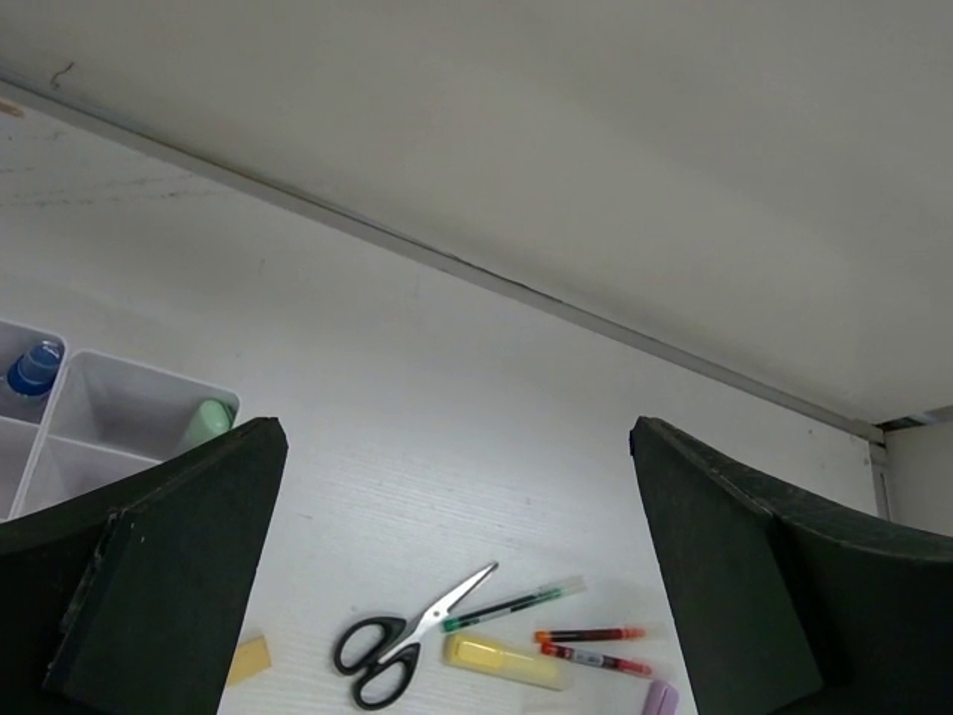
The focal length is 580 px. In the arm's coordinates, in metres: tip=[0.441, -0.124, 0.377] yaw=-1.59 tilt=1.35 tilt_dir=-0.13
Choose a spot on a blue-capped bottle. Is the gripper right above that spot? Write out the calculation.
Blue-capped bottle: at (27, 380)
Spot straight below the gripper: (283, 568)
Offset right in the image ≈ -0.167 m
Offset up in the image ≈ 0.086 m
Image right, in the arm's axes = (cos(yaw), sin(yaw)) = (cos(-1.59), sin(-1.59)) = (-0.019, -1.000)
Image up, in the arm's axes = (-sin(yaw), cos(yaw)) = (1.000, -0.019)
Move = offset right × image right + offset up × image up = -0.167 × (-0.019, -1.000) + 0.086 × (1.000, -0.019) = (0.089, 0.165) m
Target = tip + move = (0.441, -0.124) + (0.089, 0.165) = (0.530, 0.041) m
Distance to move = √(0.089² + 0.165²) = 0.187 m
Lined up (within 0.02 m)? 0.187 ≥ 0.02, so no
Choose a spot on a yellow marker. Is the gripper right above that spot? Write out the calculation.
Yellow marker: at (487, 656)
Spot straight below the gripper: (283, 568)
Offset right in the image ≈ 0.167 m
Offset up in the image ≈ -0.065 m
Image right, in the arm's axes = (cos(yaw), sin(yaw)) = (cos(-1.59), sin(-1.59)) = (-0.019, -1.000)
Image up, in the arm's axes = (-sin(yaw), cos(yaw)) = (1.000, -0.019)
Move = offset right × image right + offset up × image up = 0.167 × (-0.019, -1.000) + (-0.065) × (1.000, -0.019) = (-0.068, -0.166) m
Target = tip + move = (0.441, -0.124) + (-0.068, -0.166) = (0.373, -0.290) m
Distance to move = √((-0.068)² + (-0.166)²) = 0.179 m
Lined up (within 0.02 m)? 0.179 ≥ 0.02, so no
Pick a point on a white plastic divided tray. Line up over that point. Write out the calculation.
White plastic divided tray: at (116, 416)
Spot straight below the gripper: (283, 568)
Offset right in the image ≈ -0.128 m
Offset up in the image ≈ 0.089 m
Image right, in the arm's axes = (cos(yaw), sin(yaw)) = (cos(-1.59), sin(-1.59)) = (-0.019, -1.000)
Image up, in the arm's axes = (-sin(yaw), cos(yaw)) = (1.000, -0.019)
Move = offset right × image right + offset up × image up = -0.128 × (-0.019, -1.000) + 0.089 × (1.000, -0.019) = (0.091, 0.126) m
Target = tip + move = (0.441, -0.124) + (0.091, 0.126) = (0.532, 0.002) m
Distance to move = √(0.091² + 0.126²) = 0.155 m
Lined up before the move (within 0.02 m)? 0.155 ≥ 0.02, so no
